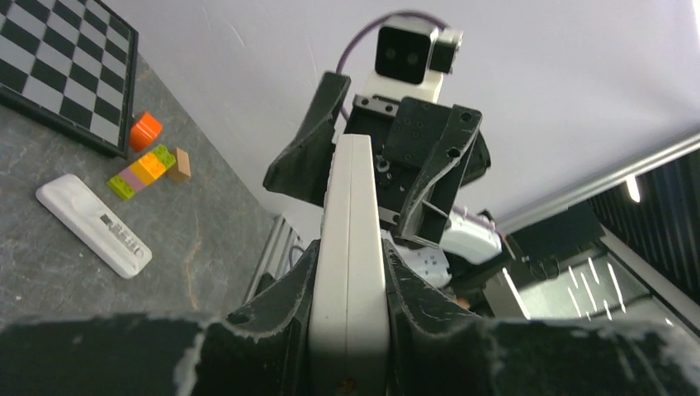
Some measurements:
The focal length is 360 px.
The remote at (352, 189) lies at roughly 5.5 inches from the camera.
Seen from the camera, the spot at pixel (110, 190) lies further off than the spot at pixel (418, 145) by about 7.5 inches.
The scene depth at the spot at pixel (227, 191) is 27.5 inches.
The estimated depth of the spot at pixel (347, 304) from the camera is 3.5 inches.
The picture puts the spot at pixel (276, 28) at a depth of 26.4 inches.
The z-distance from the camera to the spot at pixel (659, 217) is 143.3 inches.
